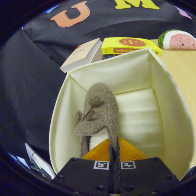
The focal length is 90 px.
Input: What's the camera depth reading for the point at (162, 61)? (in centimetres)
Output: 26.6 cm
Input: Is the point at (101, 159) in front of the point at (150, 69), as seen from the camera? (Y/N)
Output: Y
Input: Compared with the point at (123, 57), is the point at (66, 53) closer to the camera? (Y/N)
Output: N
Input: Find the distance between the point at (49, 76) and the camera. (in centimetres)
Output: 73.0 cm
